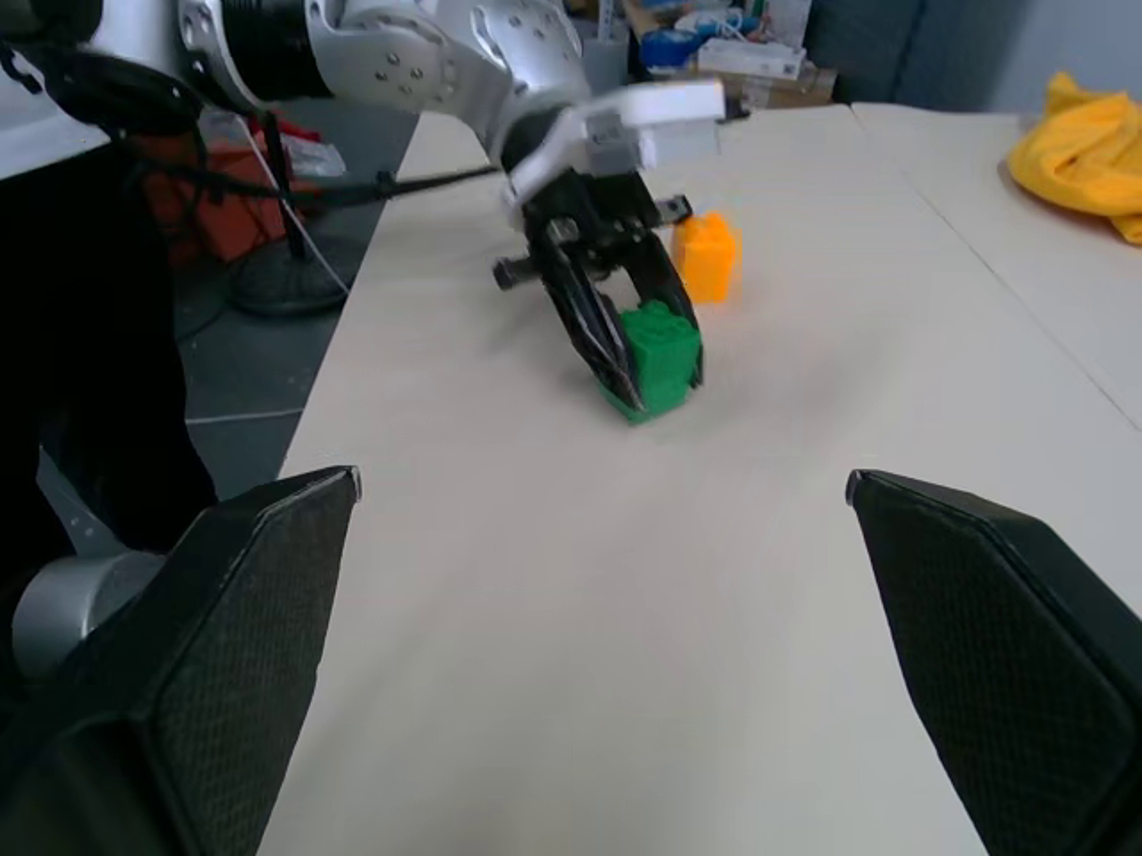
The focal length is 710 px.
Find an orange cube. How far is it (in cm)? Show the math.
Position in the image: (709, 255)
Edge pixels: (706, 213), (706, 304)
Size in pixels = 304 − 213 = 91 px
Physical size ≈ 4.9 cm
Depth = focal length × physical size / size in pixels = 710 × 4.9 / 91 = 38.2 cm
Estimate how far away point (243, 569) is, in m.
0.07
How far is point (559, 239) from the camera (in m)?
0.29
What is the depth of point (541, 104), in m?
0.30
